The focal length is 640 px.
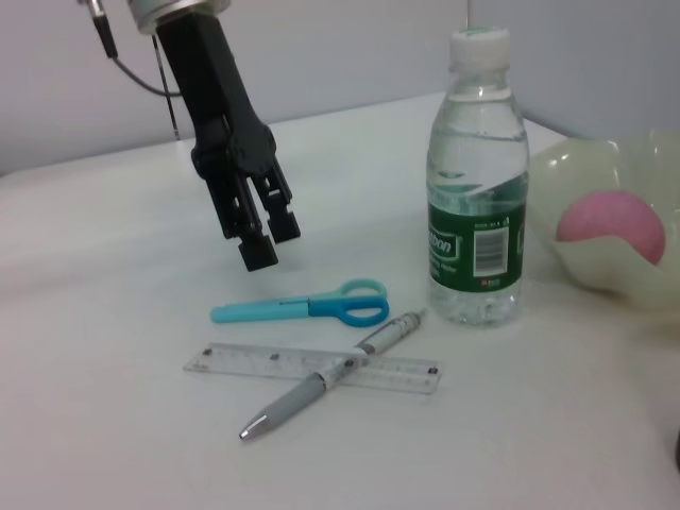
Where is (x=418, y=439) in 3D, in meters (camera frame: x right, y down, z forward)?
(0.037, 0.096, 0.337)

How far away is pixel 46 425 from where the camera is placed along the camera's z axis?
14.58 inches

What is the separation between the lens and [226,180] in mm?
406

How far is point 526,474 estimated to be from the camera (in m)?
0.312

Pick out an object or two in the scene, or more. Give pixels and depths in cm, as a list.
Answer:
- scissors (309, 308): 44.5 cm
- bottle (477, 181): 36.7 cm

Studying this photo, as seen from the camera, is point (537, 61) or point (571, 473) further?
point (537, 61)

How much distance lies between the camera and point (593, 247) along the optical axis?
1.252 feet

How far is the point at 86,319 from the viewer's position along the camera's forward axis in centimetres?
46.5

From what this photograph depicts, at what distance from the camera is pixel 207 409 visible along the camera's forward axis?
37.0 centimetres

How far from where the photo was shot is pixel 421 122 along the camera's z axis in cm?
79.7

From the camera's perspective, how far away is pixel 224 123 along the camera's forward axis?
40.2 centimetres

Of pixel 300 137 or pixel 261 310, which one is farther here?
pixel 300 137

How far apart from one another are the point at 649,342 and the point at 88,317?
37.6 cm

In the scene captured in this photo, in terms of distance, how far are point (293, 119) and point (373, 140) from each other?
15.0cm

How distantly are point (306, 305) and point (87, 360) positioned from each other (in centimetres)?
14.6

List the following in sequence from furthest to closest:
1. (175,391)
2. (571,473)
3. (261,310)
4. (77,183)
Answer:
(77,183), (261,310), (175,391), (571,473)

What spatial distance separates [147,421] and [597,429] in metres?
0.243

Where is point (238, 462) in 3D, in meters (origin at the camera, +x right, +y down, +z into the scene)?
(-0.056, 0.106, 0.333)
